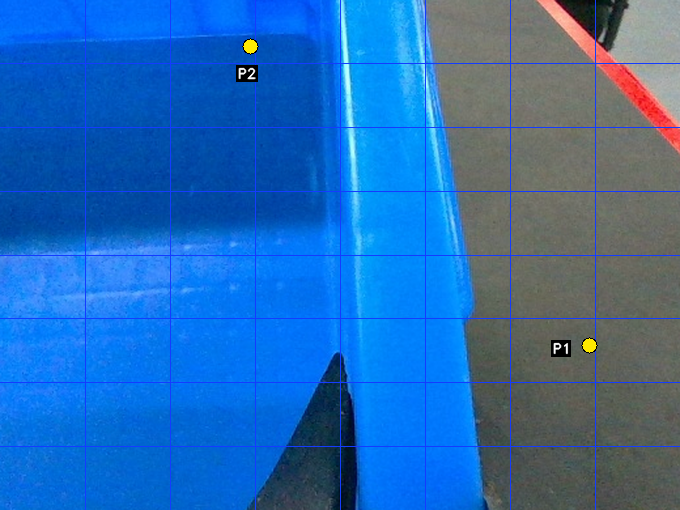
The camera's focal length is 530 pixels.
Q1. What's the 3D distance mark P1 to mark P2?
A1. 12.4 inches

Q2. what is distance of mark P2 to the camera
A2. 11.2 inches

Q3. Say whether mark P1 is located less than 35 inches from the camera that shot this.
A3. yes

